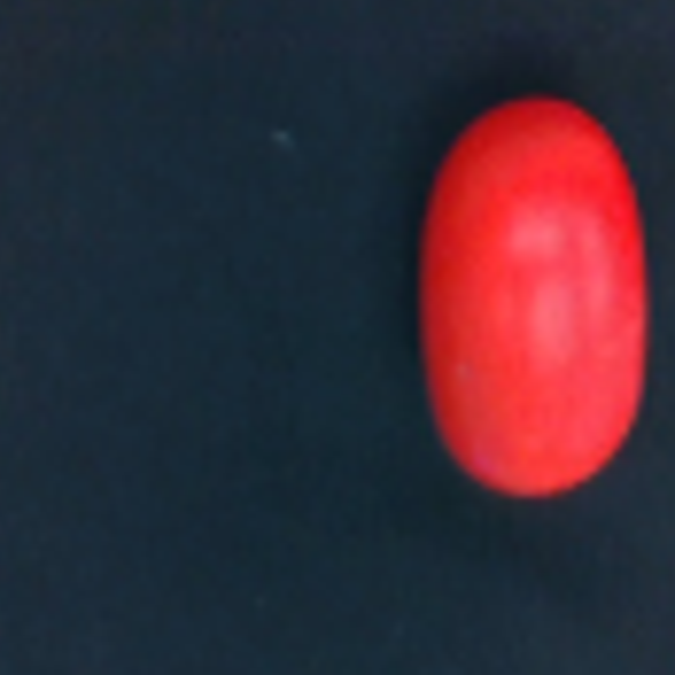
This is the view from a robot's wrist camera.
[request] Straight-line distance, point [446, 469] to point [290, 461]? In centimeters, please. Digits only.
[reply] 4
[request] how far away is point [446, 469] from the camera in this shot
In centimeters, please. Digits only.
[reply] 25
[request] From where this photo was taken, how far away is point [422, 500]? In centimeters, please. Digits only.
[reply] 26
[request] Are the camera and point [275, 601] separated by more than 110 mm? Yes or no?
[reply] yes
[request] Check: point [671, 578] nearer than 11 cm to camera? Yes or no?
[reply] no
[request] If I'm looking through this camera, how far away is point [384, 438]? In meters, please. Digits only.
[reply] 0.25
